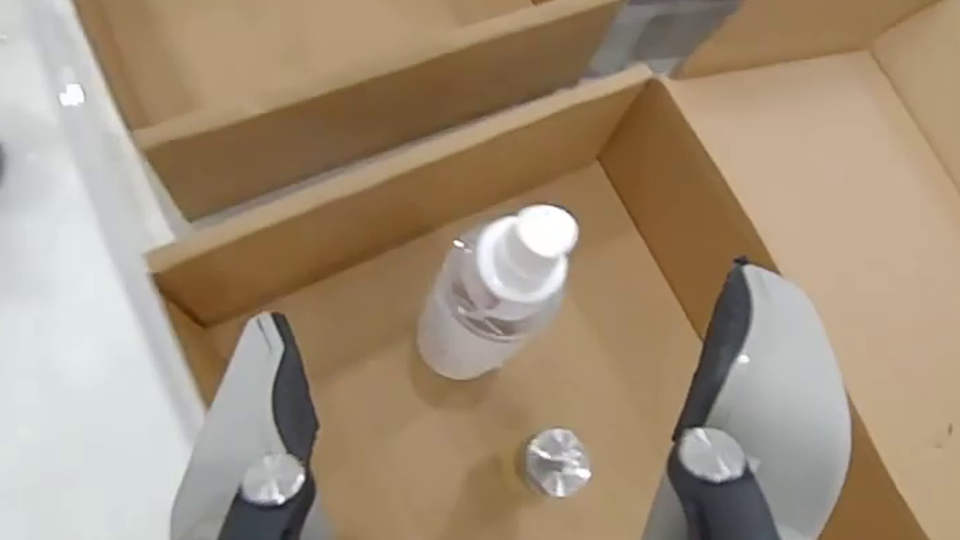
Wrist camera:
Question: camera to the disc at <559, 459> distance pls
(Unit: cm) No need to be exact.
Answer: About 24 cm from the camera.

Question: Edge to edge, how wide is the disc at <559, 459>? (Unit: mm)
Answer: Roughly 27 mm.

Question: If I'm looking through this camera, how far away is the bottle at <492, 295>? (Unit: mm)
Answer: Close to 185 mm.

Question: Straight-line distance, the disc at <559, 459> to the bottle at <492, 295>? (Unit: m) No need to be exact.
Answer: About 0.08 m, straight-line.

